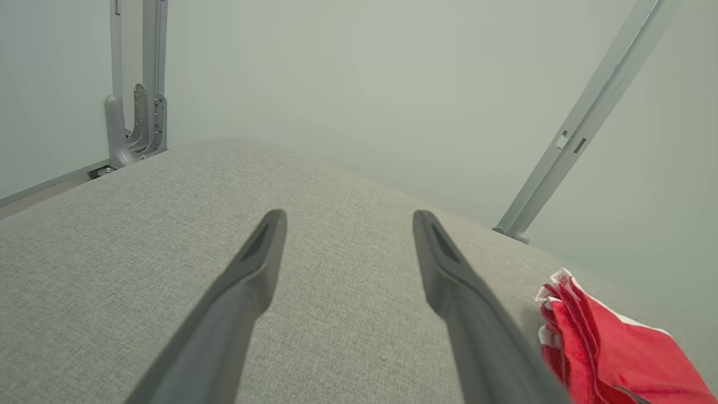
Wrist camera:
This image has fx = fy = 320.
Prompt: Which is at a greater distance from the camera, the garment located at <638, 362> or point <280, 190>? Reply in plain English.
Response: Of the garment located at <638, 362> and point <280, 190>, the more remote from the camera is point <280, 190>.

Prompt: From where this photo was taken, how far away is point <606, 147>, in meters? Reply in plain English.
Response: In camera coordinates, point <606, 147> has a depth of 0.696 meters.

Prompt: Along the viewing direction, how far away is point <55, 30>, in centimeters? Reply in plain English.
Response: Point <55, 30> lies at roughly 53.5 centimeters from the camera.

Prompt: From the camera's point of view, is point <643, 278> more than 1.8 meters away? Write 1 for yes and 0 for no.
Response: 0

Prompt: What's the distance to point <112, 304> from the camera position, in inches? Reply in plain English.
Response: The distance from the camera to point <112, 304> is 8.1 inches.

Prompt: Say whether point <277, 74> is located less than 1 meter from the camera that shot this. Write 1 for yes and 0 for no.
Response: 1

